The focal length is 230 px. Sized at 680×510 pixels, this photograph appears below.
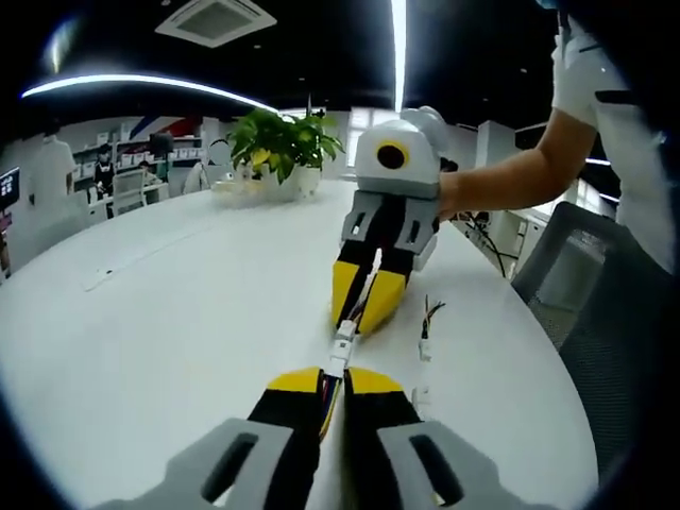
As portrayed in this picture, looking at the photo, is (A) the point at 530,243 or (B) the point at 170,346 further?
(A) the point at 530,243

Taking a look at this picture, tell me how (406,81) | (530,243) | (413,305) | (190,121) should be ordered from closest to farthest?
(413,305) < (530,243) < (406,81) < (190,121)

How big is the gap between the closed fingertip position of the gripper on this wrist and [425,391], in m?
0.073

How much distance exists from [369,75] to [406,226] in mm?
4637

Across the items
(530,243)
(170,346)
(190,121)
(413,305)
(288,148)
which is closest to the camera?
(170,346)

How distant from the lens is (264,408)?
0.065m

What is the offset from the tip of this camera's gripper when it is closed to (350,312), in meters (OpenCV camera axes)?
(0.012, -0.013, 0.044)

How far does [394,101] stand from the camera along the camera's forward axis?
13.503 feet

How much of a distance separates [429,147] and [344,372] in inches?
6.96

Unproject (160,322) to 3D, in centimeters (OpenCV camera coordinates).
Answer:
(-16.6, 5.5, 15.6)

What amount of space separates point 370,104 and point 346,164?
1.775 meters

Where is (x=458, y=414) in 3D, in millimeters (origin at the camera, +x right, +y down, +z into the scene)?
(79, 99, 106)

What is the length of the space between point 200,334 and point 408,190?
8.75 inches

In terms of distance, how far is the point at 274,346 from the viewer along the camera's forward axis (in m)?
0.159

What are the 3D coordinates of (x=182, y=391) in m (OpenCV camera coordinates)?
(-0.104, 0.085, 0.104)

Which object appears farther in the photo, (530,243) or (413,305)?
(530,243)

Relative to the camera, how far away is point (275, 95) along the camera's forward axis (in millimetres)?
4193

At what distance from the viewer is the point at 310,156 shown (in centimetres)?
65.0

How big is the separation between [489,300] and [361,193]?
0.209 metres

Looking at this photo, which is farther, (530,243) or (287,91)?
(287,91)

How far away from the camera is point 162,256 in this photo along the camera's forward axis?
0.908ft

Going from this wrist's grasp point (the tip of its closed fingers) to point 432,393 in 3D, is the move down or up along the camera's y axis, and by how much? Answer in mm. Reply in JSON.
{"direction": "down", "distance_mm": 39}

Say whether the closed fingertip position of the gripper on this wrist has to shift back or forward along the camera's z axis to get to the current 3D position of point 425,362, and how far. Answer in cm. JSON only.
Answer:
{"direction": "forward", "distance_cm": 2.8}

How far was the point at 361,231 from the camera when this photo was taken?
0.627 feet

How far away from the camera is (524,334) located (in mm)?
176

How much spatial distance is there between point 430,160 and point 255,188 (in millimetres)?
572

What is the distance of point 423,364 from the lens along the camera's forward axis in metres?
0.151
